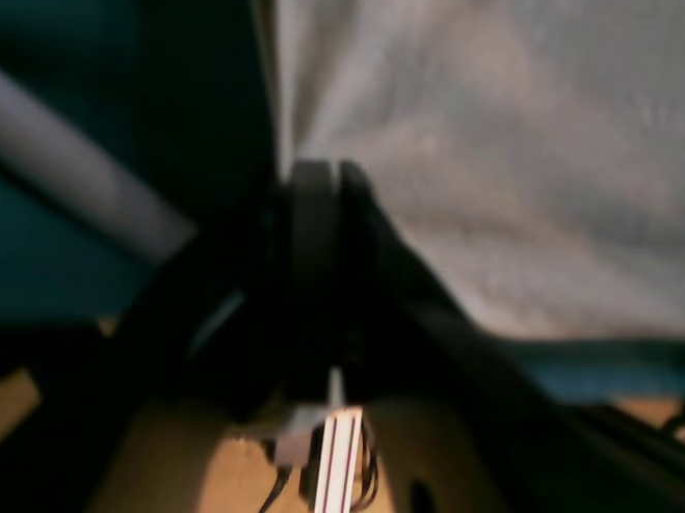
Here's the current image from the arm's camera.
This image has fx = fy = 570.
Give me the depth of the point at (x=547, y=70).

16.2 centimeters

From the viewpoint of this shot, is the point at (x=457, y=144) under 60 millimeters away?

no

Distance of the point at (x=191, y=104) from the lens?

14.2 centimeters

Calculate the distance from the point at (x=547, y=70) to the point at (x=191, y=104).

9.9 centimeters

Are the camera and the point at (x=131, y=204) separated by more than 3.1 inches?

yes

